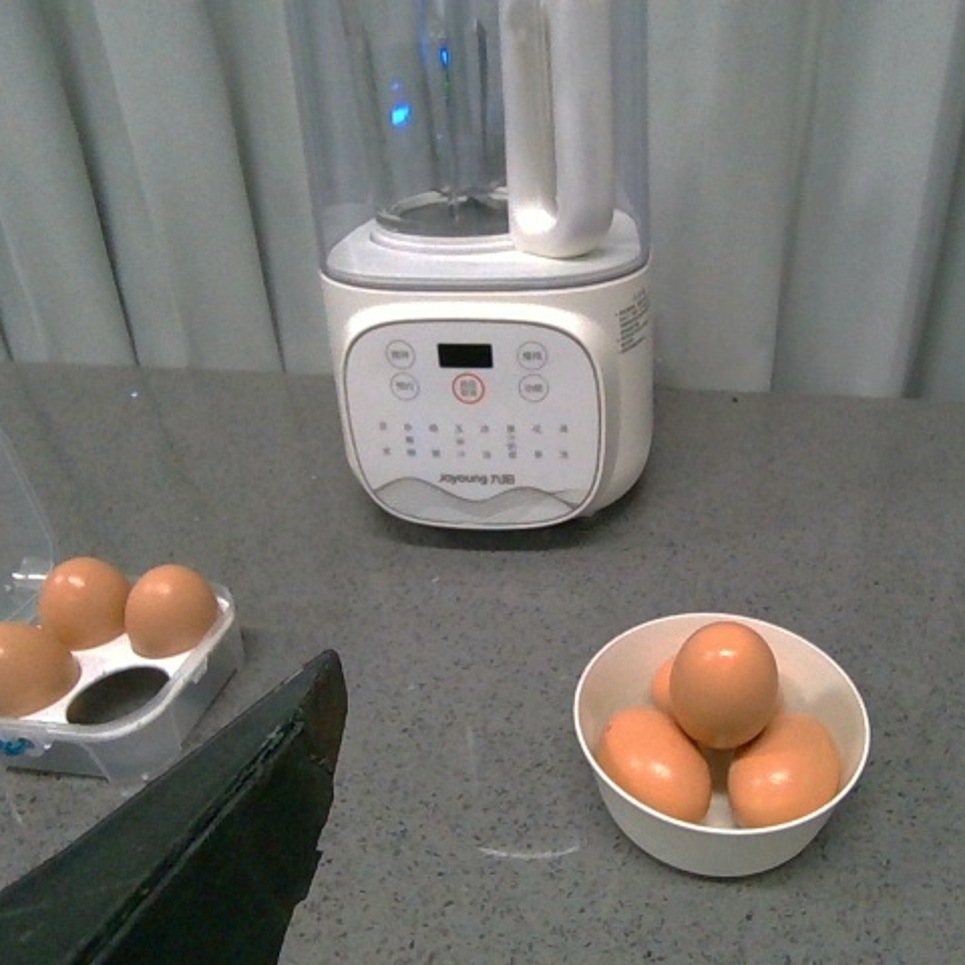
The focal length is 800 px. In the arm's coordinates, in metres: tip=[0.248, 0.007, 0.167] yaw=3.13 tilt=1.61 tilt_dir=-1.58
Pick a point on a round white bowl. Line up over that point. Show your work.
Round white bowl: pixel (722, 855)
Where the gripper would land: below the image
Error right in the image ≈ 0.035 m
Error up in the image ≈ 0.119 m
Image right, in the arm's axes = (cos(yaw), sin(yaw)) = (cos(3.13), sin(3.13)) = (-1.000, 0.012)
Image up, in the arm's axes = (-sin(yaw), cos(yaw)) = (-0.012, -1.000)
Move = error right * image right + error up * image up = 0.035 * (-1.000, 0.012) + 0.119 * (-0.012, -1.000) = (-0.036, -0.119) m
Target = tip + move = (0.248, 0.007) + (-0.036, -0.119) = (0.212, -0.112) m
Distance to move = sqrt((-0.036)^2 + (-0.119)^2) = 0.124 m
Lined up to begin with (within 0.02 m)? 0.124 >= 0.02, so no
